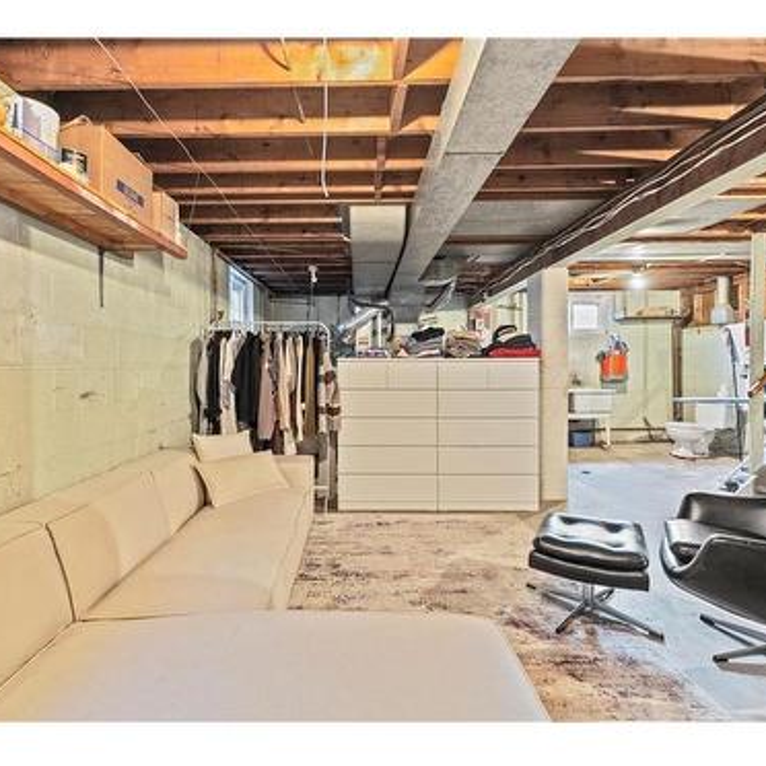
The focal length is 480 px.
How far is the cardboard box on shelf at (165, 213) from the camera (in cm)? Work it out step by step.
Opposite edges: (164, 191), (168, 238)
True size ≈ 27.6 cm
Size in the image = √((168 − 164)² + (238 − 191)²) = 47 px
Depth = focal length × true size / size in the image = 480 × 27.6 / 47 = 281.9 cm
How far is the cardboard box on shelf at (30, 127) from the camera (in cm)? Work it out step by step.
Opposite edges: (8, 109), (60, 149)
True size ≈ 22.4 cm
Size in the image = √((60 − 8)² + (149 − 109)²) = 66 px
Depth = focal length × true size / size in the image = 480 × 22.4 / 66 = 162.9 cm
